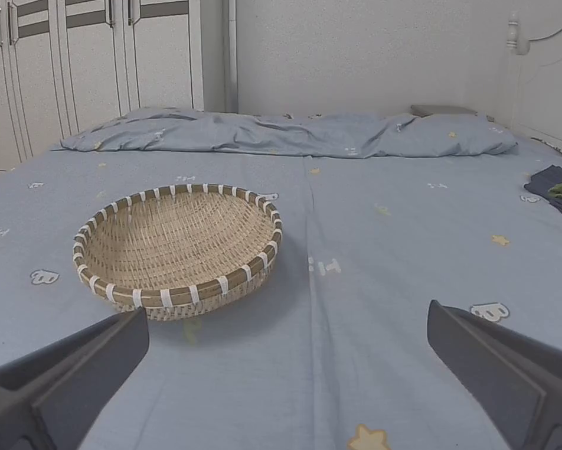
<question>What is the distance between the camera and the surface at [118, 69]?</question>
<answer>Approx. 1.250 meters</answer>
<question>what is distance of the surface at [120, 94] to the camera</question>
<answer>Approx. 1.314 meters</answer>
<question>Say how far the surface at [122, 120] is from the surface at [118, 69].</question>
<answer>Approx. 0.377 meters</answer>
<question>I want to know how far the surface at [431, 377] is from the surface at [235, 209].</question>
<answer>Approx. 0.362 meters</answer>
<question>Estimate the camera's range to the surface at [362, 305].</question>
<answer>Approx. 0.376 meters</answer>
